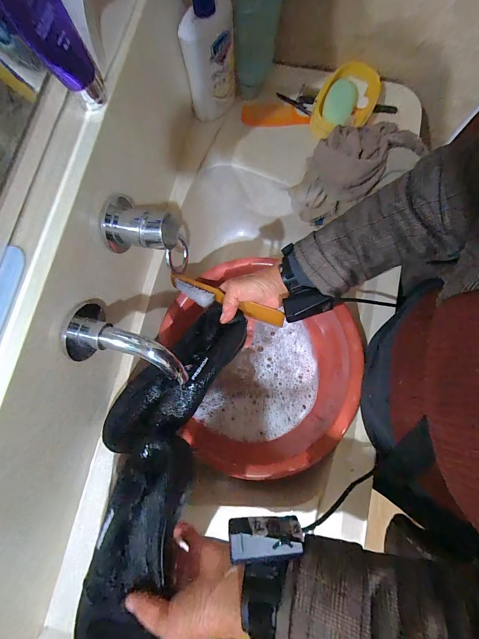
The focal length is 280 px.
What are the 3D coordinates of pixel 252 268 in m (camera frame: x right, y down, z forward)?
(0.023, -0.090, 0.496)

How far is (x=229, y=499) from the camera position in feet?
1.379

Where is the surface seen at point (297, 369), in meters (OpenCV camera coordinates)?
(0.112, 0.097, 0.539)

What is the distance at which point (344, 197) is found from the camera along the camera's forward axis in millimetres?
444

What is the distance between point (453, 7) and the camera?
406 mm

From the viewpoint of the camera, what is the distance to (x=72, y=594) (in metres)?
0.382

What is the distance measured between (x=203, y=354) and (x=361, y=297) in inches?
10.79

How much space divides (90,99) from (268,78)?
36.4 centimetres

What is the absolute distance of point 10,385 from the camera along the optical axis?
0.859ft

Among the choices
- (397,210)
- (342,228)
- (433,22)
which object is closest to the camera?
(397,210)

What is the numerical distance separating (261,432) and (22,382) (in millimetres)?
382

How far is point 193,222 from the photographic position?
0.601 meters

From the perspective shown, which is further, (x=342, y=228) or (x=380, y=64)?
(x=380, y=64)

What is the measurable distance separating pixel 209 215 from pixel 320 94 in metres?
0.287

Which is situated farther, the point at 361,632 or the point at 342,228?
the point at 342,228

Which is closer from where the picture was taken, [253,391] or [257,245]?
[253,391]

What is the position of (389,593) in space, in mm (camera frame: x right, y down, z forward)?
(125, 227, 232)

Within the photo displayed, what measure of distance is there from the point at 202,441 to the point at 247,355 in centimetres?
17.5

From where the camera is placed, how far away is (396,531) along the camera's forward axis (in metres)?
0.424

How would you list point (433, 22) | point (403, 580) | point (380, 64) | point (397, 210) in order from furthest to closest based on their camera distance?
1. point (380, 64)
2. point (433, 22)
3. point (397, 210)
4. point (403, 580)

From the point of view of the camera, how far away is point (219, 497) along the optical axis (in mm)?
421

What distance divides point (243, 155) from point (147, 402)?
484 mm

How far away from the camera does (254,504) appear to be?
41.8cm
